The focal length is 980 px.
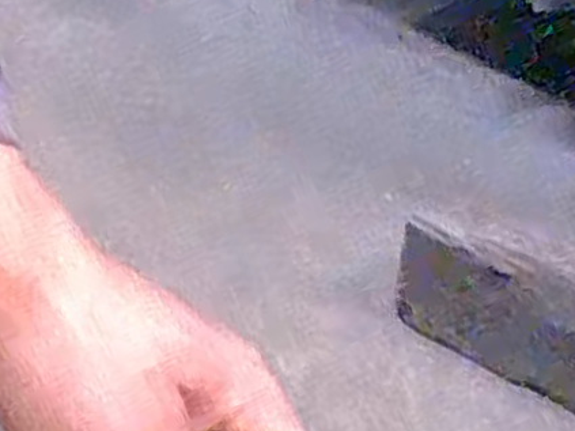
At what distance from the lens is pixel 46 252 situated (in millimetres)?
285

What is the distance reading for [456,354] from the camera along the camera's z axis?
1.118m

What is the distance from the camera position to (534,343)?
3.466 feet

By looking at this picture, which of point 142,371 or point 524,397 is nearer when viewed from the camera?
point 142,371

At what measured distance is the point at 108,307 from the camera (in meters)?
0.282

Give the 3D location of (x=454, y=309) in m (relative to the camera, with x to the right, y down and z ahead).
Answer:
(0.193, 0.108, 1.127)

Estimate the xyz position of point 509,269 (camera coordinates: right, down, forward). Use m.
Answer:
(0.245, 0.060, 1.076)

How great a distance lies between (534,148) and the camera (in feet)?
5.280

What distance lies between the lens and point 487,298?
109.5cm

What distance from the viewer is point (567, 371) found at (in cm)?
103.0

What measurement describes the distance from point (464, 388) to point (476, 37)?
848 millimetres

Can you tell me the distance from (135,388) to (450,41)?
5.201 feet

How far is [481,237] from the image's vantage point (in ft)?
3.640

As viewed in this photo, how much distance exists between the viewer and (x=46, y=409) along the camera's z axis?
27.2cm

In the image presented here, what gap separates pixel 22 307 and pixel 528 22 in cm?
149.5

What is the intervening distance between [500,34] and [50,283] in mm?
1535

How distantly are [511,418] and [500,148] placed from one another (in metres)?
0.632

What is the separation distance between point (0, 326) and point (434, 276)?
907 millimetres

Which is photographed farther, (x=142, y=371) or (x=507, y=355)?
(x=507, y=355)

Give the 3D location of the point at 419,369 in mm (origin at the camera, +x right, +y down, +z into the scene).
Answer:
(148, 172, 1096)
